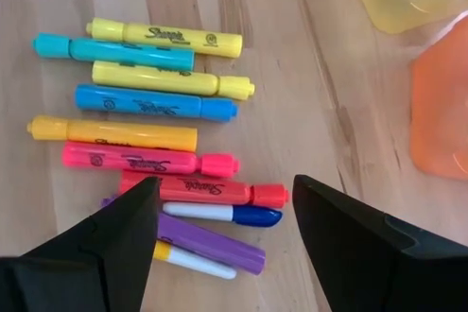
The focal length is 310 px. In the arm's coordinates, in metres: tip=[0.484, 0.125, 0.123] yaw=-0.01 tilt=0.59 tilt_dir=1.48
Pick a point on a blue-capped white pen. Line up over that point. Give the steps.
Blue-capped white pen: at (224, 215)
Spot straight below the gripper: (211, 203)
Offset right in the image ≈ 0.010 m
Offset up in the image ≈ -0.009 m
Image right, in the arm's axes = (cos(yaw), sin(yaw)) = (cos(-0.01), sin(-0.01)) = (1.000, -0.010)
Image up, in the arm's axes = (-sin(yaw), cos(yaw)) = (0.010, 1.000)
Move = offset right × image right + offset up × image up = 0.010 × (1.000, -0.010) + (-0.009) × (0.010, 1.000) = (0.010, -0.009) m
Target = tip + move = (0.484, 0.125) + (0.010, -0.009) = (0.494, 0.116) m
Distance to move = √(0.010² + (-0.009)²) = 0.013 m
Lined up to begin with (within 0.02 m)? 0.013 < 0.02, so yes
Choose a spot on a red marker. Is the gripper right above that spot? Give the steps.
Red marker: at (205, 189)
Spot straight below the gripper: (211, 203)
Offset right in the image ≈ -0.004 m
Offset up in the image ≈ 0.009 m
Image right, in the arm's axes = (cos(yaw), sin(yaw)) = (cos(-0.01), sin(-0.01)) = (1.000, -0.010)
Image up, in the arm's axes = (-sin(yaw), cos(yaw)) = (0.010, 1.000)
Move = offset right × image right + offset up × image up = -0.004 × (1.000, -0.010) + 0.009 × (0.010, 1.000) = (-0.004, 0.009) m
Target = tip + move = (0.484, 0.125) + (-0.004, 0.009) = (0.480, 0.134) m
Distance to move = √((-0.004)² + 0.009²) = 0.010 m
Lined up (within 0.02 m)? 0.010 < 0.02, so yes
